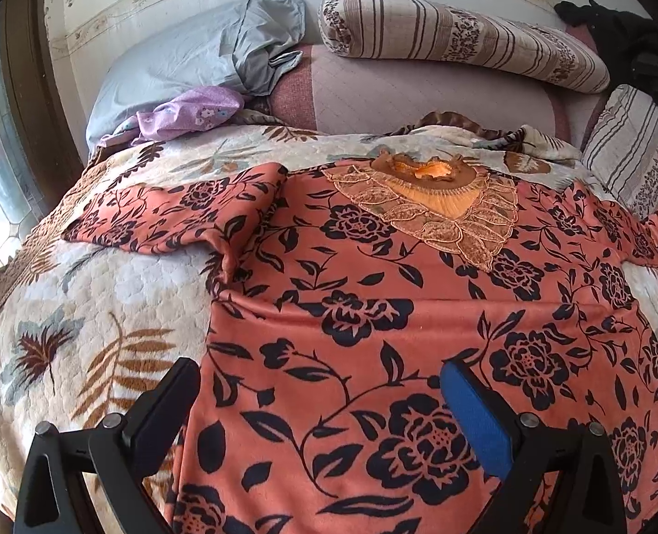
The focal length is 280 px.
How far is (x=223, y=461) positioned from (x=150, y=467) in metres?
0.091

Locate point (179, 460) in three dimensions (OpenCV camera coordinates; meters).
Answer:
(-0.091, 0.118, 0.125)

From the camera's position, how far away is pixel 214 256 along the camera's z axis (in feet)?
0.881

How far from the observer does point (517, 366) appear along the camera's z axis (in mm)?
164

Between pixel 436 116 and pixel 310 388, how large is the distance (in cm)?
56.6

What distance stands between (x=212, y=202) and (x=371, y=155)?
0.852ft

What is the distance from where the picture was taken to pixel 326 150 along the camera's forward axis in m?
0.453

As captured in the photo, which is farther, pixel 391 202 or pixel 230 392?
pixel 391 202

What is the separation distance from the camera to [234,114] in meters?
0.525

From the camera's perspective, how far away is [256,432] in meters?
0.143

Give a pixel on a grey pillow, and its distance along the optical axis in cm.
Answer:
(180,63), 48.1 cm

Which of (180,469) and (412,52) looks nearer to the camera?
(180,469)

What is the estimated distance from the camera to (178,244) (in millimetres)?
233

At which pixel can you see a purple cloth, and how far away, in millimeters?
(190, 114), 445 millimeters

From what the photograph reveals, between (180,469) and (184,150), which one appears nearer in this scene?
(180,469)

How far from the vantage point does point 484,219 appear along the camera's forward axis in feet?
0.989

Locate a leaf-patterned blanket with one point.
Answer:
[65, 308]

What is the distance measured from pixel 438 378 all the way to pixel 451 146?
0.465 metres

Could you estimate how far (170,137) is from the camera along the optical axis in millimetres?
466

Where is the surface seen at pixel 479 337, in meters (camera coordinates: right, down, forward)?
(0.114, 0.052, 0.188)
